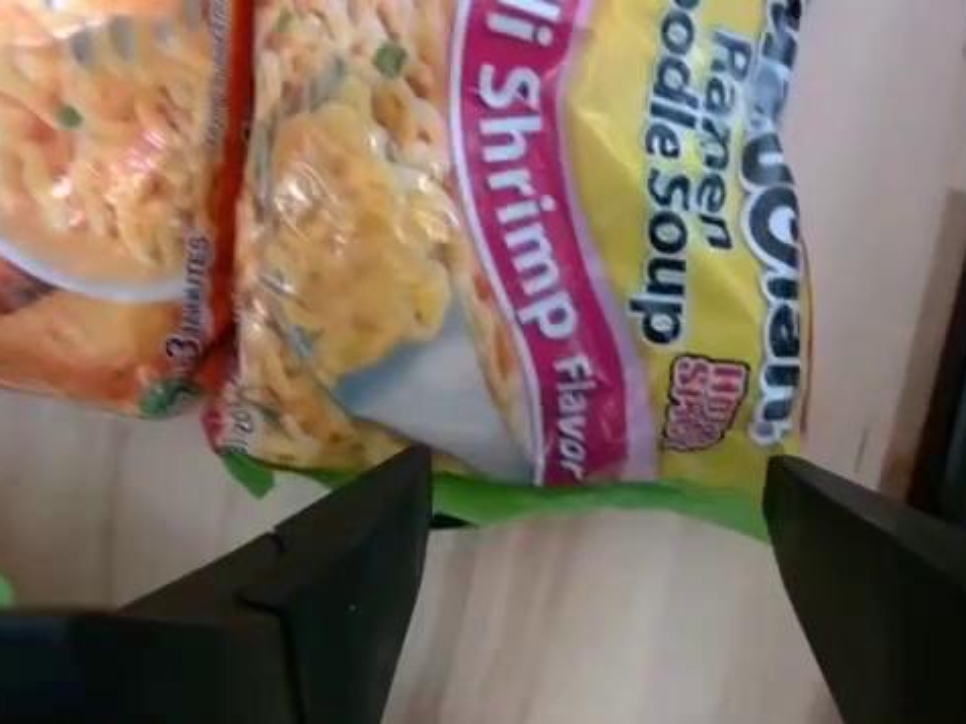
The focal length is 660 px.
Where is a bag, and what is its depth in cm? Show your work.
Location: (524, 297)
Opposite edges: (238, 223), (801, 253)
Span in the image = √((801 - 238)² + (253 - 223)²) = 564 px
Actual span ≈ 9.1 cm
Depth = focal length × actual span / span in the image = 660 × 9.1 / 564 = 10.6 cm
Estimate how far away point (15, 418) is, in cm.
13.4
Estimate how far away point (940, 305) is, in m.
0.151
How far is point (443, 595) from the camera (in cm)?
14.4
